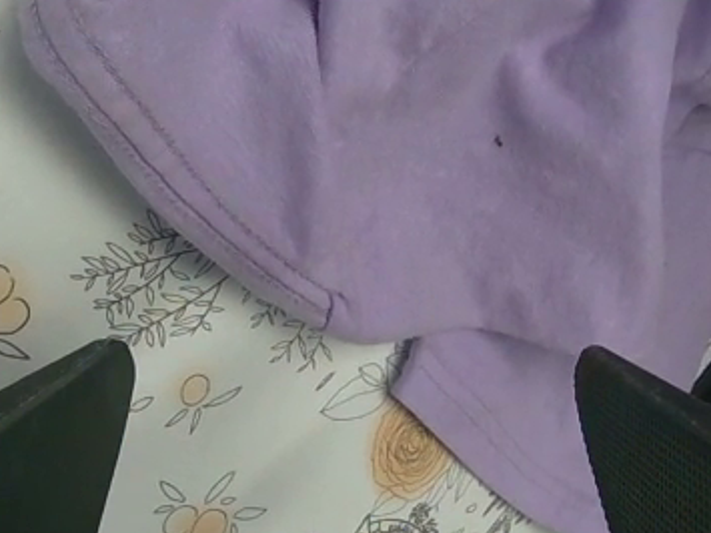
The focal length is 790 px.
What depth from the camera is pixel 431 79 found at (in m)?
0.21

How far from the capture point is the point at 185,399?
0.20 m

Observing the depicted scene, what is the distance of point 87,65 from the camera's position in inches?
5.51

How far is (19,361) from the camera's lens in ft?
0.56

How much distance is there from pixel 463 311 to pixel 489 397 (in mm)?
38

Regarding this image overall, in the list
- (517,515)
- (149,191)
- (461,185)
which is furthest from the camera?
(517,515)

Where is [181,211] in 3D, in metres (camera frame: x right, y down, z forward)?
(-0.037, -0.012, 0.166)

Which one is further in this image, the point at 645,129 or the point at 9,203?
the point at 645,129

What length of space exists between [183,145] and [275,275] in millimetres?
40

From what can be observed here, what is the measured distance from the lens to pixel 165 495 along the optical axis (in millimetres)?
202

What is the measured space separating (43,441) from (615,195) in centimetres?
17.5

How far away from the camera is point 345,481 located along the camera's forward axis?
0.24 m

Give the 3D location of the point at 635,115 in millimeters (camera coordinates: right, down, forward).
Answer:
(78, -42, 218)

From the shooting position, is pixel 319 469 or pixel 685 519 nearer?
pixel 685 519

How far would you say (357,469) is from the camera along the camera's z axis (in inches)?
9.64

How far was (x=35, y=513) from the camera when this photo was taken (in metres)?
0.11

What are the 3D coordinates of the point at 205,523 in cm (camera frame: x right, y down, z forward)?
(-4.1, 7.0, 21.2)

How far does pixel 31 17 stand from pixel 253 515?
0.14m

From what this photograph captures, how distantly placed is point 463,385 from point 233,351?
91 millimetres

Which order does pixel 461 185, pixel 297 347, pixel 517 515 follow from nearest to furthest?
pixel 297 347, pixel 461 185, pixel 517 515

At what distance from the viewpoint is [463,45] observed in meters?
0.21

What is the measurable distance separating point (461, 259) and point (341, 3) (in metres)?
0.10

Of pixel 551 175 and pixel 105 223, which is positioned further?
pixel 551 175
